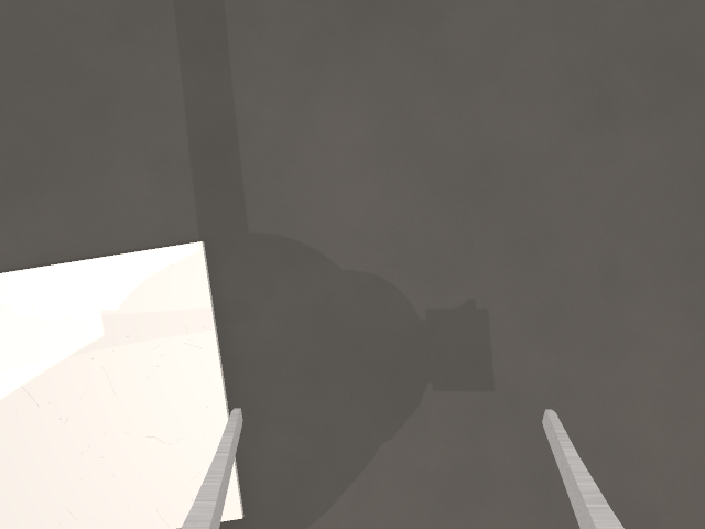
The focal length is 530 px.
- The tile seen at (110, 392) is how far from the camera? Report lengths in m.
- Its depth is about 0.197 meters.
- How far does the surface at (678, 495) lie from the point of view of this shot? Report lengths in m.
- Somewhere near 0.195 meters.
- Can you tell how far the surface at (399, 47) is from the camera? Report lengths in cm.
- That's 20.3 centimeters.
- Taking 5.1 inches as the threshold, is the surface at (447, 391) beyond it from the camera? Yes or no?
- Yes
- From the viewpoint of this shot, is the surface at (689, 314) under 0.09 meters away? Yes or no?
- No
